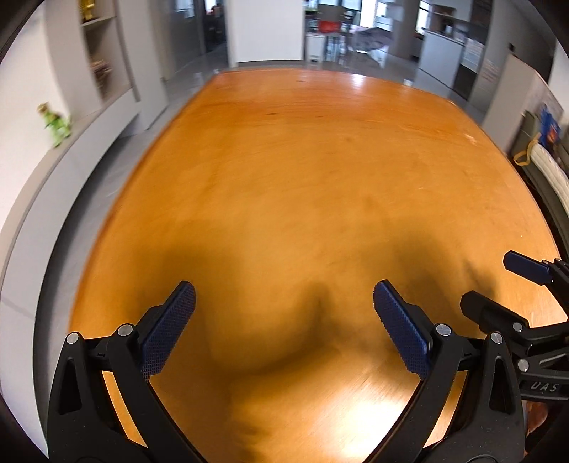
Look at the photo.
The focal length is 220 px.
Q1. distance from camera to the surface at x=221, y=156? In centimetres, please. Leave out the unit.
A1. 23.3

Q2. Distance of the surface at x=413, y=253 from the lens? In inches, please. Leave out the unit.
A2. 6.5

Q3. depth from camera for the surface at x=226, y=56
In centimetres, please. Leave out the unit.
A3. 238.4

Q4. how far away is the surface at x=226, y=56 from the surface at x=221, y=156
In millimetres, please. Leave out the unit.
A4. 3324

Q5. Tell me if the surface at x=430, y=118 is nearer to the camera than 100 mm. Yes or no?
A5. no

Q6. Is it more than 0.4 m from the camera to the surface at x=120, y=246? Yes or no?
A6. no

